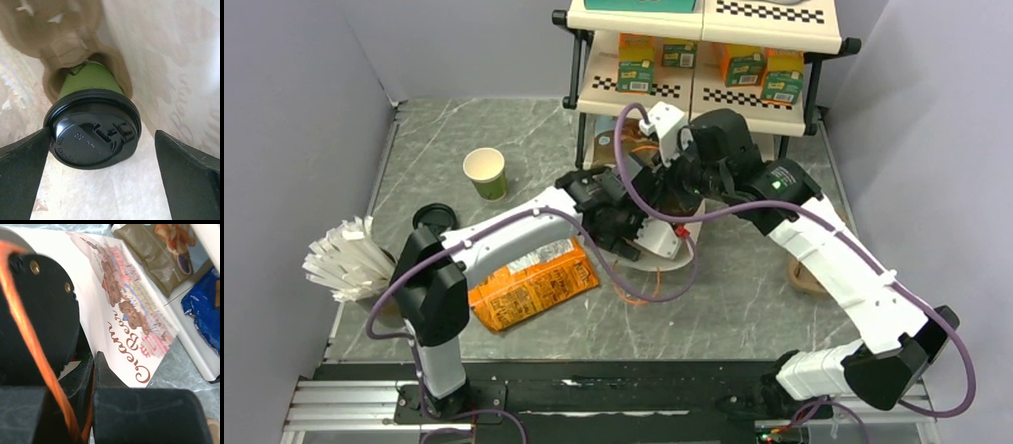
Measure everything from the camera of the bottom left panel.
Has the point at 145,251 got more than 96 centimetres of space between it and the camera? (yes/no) no
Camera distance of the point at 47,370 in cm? 6.8
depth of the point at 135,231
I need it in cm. 39.6
